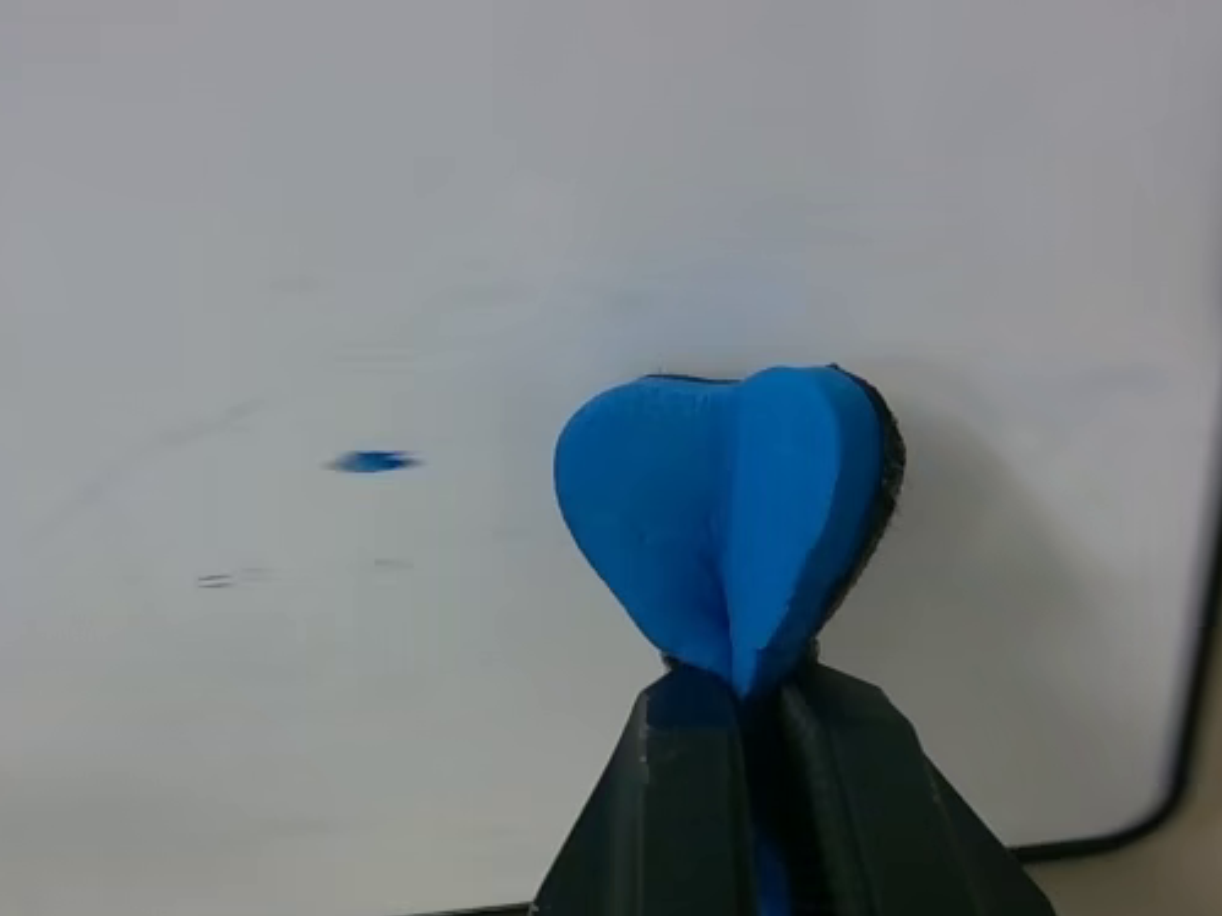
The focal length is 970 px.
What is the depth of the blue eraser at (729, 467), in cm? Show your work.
True size ≈ 2.9 cm
Edges: (636, 623), (789, 369)
Size in the image = √((789 - 636)² + (623 - 369)²) = 297 px
Depth = focal length × true size / size in the image = 970 × 2.9 / 297 = 9.5 cm
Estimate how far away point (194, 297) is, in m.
0.10
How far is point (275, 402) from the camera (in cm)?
10.5
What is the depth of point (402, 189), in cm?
9.2
